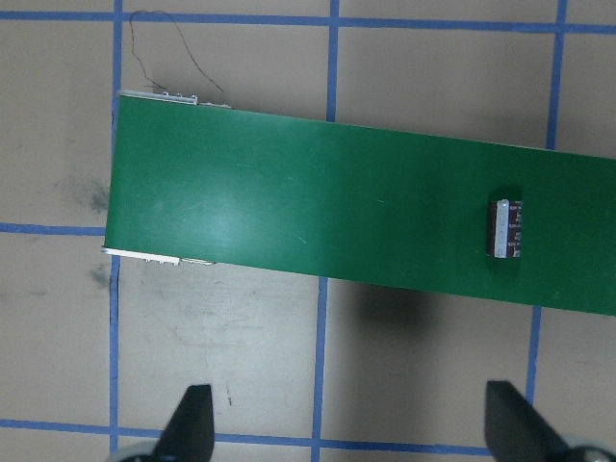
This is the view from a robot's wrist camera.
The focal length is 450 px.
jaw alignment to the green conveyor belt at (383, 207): Right by 2.3 inches, then up by 2.1 inches
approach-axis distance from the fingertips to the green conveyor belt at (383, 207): 10.9 inches
